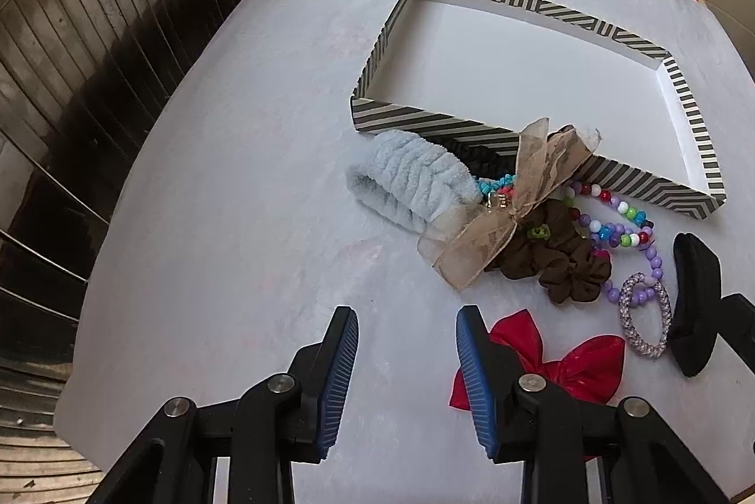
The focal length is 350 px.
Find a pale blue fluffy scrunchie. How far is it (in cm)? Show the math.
Position in the image: (406, 177)
Opposite edges: (363, 150), (451, 206)
Apparent size = √((451 - 363)² + (206 - 150)²) = 104 px
True size ≈ 6.3 cm
Distance = focal length · true size / apparent size = 350 · 6.3 / 104 = 21.2 cm
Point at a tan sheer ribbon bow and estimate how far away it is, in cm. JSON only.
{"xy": [460, 240], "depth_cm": 19.8}
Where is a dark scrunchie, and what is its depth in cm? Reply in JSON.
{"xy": [546, 245], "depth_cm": 21.2}
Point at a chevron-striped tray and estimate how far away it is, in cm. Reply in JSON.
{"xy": [690, 164], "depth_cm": 27.1}
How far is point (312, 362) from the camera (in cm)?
8.8
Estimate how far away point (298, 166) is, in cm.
25.0
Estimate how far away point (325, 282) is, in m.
0.215
